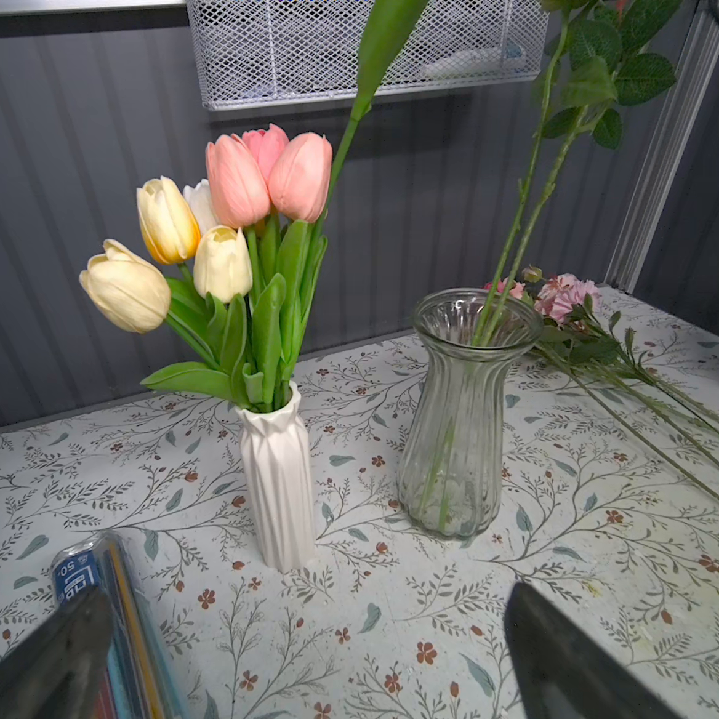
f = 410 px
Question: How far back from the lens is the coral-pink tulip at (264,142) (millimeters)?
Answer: 238 mm or so.

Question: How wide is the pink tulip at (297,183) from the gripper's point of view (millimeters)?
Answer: Best guess: 32 mm.

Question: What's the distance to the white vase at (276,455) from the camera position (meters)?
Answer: The depth is 0.318 m.

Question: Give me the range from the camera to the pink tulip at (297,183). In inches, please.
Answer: Its depth is about 8.8 in.

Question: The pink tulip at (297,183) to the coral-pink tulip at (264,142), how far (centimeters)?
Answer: The distance is about 3.7 cm.

